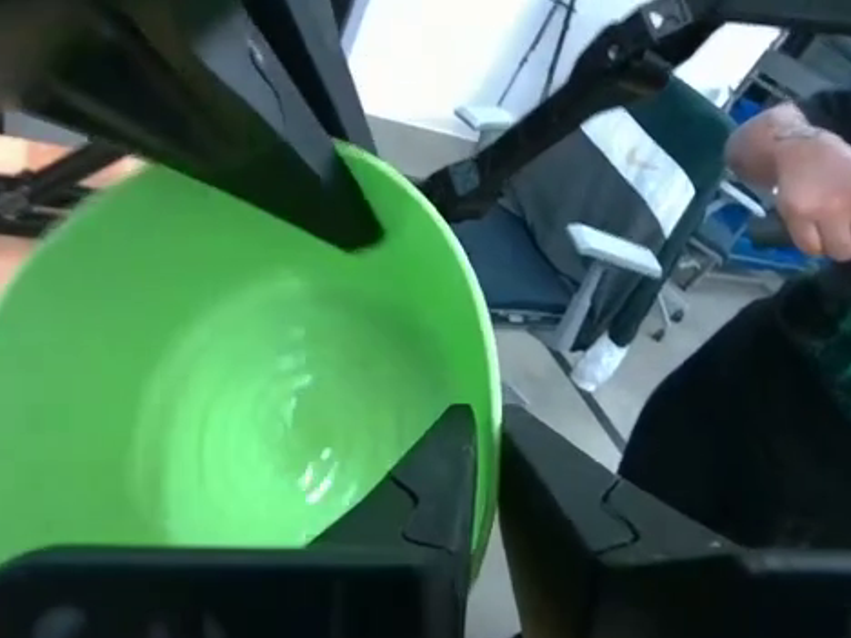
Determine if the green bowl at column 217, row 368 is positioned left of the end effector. yes
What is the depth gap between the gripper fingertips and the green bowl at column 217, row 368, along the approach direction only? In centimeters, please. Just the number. 4.8
